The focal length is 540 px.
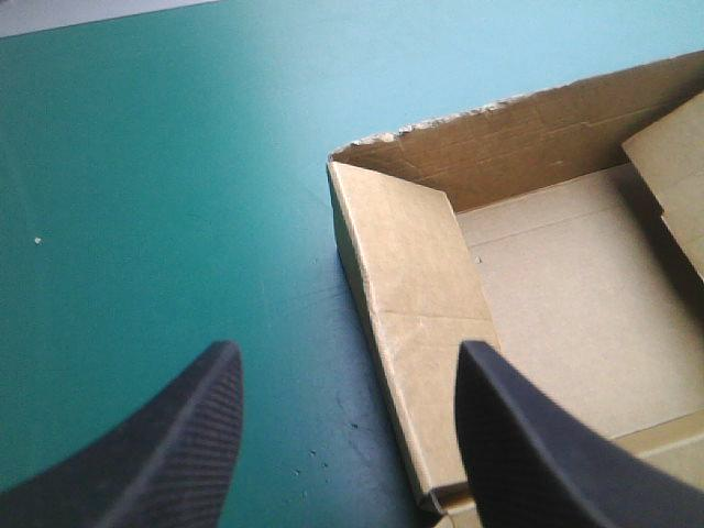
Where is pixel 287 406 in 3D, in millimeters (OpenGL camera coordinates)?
(-38, -108, -347)

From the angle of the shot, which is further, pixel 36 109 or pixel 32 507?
pixel 36 109

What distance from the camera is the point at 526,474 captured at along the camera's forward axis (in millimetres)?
79

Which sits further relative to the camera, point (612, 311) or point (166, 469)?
point (612, 311)

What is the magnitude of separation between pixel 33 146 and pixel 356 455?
0.366 m

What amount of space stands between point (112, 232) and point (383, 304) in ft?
0.834

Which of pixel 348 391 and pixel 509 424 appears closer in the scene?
pixel 509 424

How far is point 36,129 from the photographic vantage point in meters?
0.472

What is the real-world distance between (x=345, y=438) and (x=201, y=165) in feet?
0.796

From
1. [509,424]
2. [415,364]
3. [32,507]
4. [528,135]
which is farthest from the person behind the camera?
[528,135]

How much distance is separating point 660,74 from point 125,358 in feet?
1.219

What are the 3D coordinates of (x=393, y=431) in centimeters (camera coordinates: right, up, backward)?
(2.8, -12.0, -33.6)

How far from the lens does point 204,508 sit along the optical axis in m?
0.094

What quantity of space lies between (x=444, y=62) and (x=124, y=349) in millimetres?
348

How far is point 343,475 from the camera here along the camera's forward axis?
12.80 inches

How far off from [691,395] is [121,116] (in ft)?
1.553

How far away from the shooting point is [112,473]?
0.227ft

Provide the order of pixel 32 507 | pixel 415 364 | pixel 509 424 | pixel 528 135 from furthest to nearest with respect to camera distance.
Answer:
pixel 528 135
pixel 415 364
pixel 509 424
pixel 32 507

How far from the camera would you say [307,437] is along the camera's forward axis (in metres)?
0.337

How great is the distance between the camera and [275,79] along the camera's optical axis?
484mm

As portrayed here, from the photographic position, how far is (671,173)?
33.8cm

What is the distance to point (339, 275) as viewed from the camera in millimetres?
390

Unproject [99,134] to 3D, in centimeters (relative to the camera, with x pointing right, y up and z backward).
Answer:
(-21.1, 8.7, -46.5)
